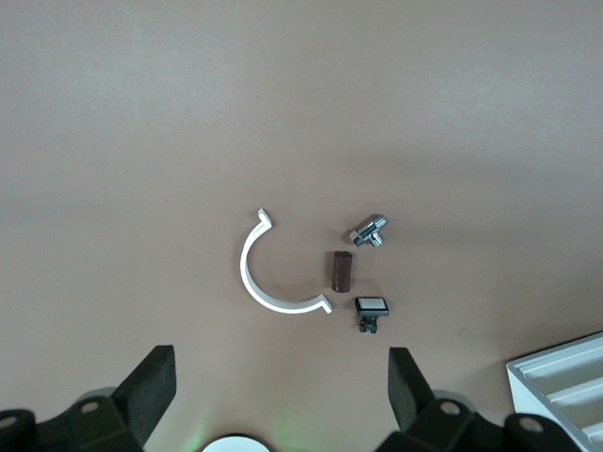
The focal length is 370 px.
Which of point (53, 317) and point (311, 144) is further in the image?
point (53, 317)

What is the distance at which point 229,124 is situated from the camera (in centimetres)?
51.8

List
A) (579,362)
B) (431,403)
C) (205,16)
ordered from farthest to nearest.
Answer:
(579,362) → (205,16) → (431,403)

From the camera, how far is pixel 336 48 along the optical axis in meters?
0.496

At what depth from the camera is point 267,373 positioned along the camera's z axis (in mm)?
650

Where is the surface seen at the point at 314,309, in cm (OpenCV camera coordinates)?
(1.6, 13.3, 61.4)

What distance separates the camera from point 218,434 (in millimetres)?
686

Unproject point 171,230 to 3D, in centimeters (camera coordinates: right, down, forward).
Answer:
(-20.5, 0.0, 56.1)

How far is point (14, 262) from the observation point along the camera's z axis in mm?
563

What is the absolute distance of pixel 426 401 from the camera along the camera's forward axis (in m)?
0.115

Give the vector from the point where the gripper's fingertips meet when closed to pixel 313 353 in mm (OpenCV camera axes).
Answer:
(26, 155, 478)

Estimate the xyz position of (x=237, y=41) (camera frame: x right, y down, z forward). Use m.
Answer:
(-0.089, -0.252, 0.486)

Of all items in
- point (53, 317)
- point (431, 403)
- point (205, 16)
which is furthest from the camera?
point (53, 317)

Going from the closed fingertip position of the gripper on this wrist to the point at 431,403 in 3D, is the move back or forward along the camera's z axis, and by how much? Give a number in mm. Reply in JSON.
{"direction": "back", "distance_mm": 51}

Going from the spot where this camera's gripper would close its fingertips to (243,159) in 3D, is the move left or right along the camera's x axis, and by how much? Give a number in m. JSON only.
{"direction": "left", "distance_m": 0.079}

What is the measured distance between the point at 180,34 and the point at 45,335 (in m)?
0.527

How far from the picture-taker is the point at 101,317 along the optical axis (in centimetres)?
59.9

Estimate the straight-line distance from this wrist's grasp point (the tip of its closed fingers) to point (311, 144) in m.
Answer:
0.413

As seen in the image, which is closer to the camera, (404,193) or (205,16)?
(205,16)

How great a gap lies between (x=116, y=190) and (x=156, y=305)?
7.70 inches

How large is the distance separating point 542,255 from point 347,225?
339mm

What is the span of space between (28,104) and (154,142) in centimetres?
17.2

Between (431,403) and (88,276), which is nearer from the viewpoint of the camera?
(431,403)

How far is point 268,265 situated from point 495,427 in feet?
1.619

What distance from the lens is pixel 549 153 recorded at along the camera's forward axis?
0.557 meters

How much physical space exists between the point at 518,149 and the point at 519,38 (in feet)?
0.507

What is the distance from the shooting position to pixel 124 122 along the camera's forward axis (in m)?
0.510
